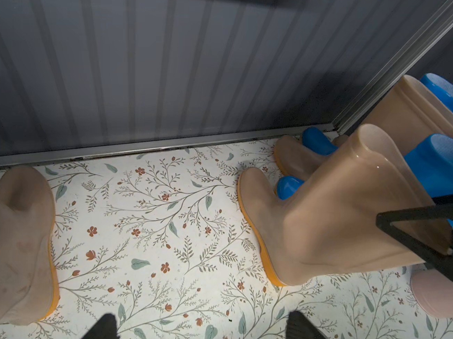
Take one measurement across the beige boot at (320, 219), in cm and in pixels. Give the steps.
Physical size ≈ 25.2 cm
Edge pixels: (259, 243), (419, 183)
Size in pixels = √((419 - 259)² + (243 - 183)²) = 171 px
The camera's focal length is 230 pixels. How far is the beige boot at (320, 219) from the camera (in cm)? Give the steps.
Distance = focal length · physical size / size in pixels = 230 · 25.2 / 171 = 33.9 cm
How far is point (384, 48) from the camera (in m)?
0.544
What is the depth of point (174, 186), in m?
0.486
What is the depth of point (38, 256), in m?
0.311
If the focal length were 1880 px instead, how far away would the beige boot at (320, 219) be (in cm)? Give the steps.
Distance = focal length · physical size / size in pixels = 1880 · 25.2 / 171 = 277.1 cm
